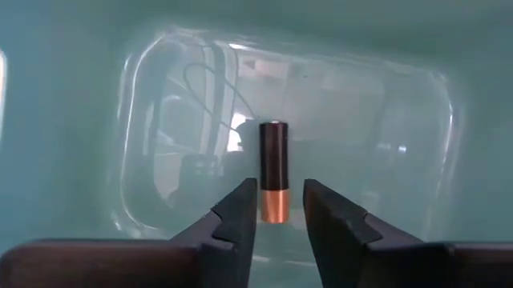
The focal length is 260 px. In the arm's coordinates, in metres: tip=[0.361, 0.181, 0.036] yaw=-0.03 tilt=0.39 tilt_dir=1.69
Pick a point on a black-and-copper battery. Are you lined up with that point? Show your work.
Black-and-copper battery: pixel (273, 163)
Where the gripper would land: (282, 189)
Error right in the picture ≈ -0.004 m
Error up in the picture ≈ 0.012 m
Picture right, in the arm's axes = (cos(yaw), sin(yaw)) = (cos(-0.03), sin(-0.03)) = (1.000, -0.030)
Picture up, in the arm's axes = (-sin(yaw), cos(yaw)) = (0.030, 1.000)
Move = error right × picture right + error up × picture up = -0.004 × (1.000, -0.030) + 0.012 × (0.030, 1.000) = (-0.004, 0.012) m
Target = tip + move = (0.361, 0.181) + (-0.004, 0.012) = (0.357, 0.193) m
Length of the move = √((-0.004)² + 0.012²) = 0.013 m
Lined up (within 0.02 m)? 0.013 < 0.02, so yes
